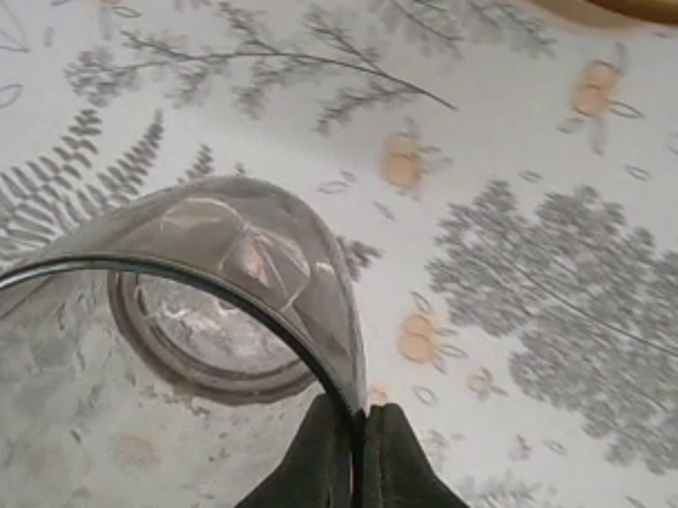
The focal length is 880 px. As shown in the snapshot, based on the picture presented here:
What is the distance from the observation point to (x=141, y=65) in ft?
0.923

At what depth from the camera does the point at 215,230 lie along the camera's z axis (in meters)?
0.171

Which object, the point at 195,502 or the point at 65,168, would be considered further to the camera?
the point at 65,168

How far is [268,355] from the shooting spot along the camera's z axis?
0.203 m

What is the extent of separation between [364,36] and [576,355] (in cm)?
12.3

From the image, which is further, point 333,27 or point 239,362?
point 333,27

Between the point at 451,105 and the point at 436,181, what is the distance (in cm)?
2.4

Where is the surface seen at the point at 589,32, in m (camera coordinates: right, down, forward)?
(0.075, -0.066, 0.262)

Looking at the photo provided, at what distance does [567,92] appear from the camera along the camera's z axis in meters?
0.267

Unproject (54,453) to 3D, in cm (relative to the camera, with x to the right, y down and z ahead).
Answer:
(-5.4, 3.8, 16.7)

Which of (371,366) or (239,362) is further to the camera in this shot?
(371,366)

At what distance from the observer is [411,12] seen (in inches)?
10.54

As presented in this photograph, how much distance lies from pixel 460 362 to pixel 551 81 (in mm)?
95

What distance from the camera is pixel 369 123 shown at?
27.7cm

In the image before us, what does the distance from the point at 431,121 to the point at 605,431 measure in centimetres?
12.0

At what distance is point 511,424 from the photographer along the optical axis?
0.296 metres

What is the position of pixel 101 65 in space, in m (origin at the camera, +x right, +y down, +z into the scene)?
(-0.074, -0.059, 0.283)

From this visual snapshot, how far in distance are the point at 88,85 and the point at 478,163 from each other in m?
0.126

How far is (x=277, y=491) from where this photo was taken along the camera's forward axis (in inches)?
3.95

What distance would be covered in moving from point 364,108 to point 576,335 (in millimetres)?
101

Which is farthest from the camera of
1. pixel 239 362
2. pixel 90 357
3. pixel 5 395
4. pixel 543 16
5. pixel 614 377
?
pixel 614 377

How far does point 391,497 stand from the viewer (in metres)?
0.097

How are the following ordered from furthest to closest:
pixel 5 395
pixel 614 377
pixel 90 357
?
pixel 614 377
pixel 90 357
pixel 5 395
